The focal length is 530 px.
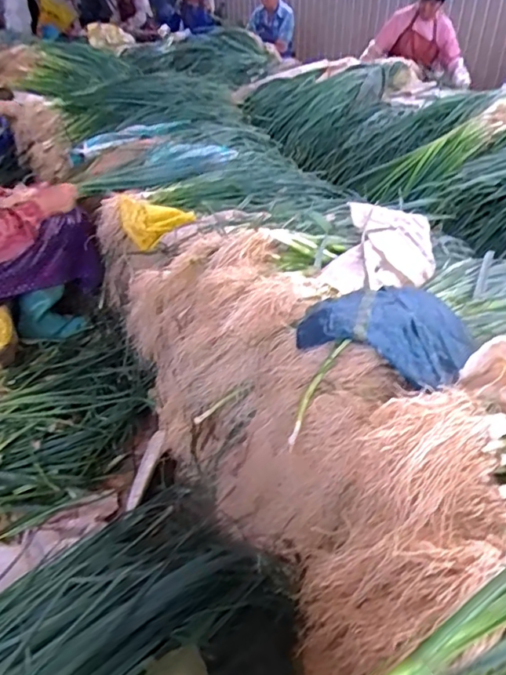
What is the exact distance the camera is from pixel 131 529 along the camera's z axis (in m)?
1.111

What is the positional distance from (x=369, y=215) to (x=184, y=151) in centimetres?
109.3

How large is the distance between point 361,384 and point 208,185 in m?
1.055

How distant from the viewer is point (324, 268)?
3.364ft

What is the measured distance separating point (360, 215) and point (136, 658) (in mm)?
978

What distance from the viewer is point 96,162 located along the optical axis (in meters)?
1.972

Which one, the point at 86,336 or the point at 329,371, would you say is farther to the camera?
the point at 86,336

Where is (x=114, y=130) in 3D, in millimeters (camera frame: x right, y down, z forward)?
(-558, -837, 2126)

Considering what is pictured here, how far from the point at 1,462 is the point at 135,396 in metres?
0.335

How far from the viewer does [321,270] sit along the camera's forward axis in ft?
3.343

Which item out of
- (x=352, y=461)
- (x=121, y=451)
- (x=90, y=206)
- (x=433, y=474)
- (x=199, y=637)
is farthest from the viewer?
(x=90, y=206)

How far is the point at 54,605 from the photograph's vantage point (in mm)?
861

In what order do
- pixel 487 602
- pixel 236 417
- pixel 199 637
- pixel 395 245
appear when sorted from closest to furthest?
pixel 487 602 → pixel 199 637 → pixel 236 417 → pixel 395 245

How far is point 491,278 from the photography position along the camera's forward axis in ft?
3.036

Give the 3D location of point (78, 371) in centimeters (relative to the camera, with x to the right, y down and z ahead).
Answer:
(-49.8, 9.6, 149.8)

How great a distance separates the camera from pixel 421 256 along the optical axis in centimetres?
110.6

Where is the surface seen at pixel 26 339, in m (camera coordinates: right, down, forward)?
(-0.741, 0.005, 1.721)

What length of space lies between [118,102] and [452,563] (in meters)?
2.174

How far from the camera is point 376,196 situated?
1886 mm

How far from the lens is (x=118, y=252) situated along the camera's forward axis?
1521mm

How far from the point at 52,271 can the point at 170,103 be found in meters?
0.999

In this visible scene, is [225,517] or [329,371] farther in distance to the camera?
[225,517]

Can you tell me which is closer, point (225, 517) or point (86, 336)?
point (225, 517)
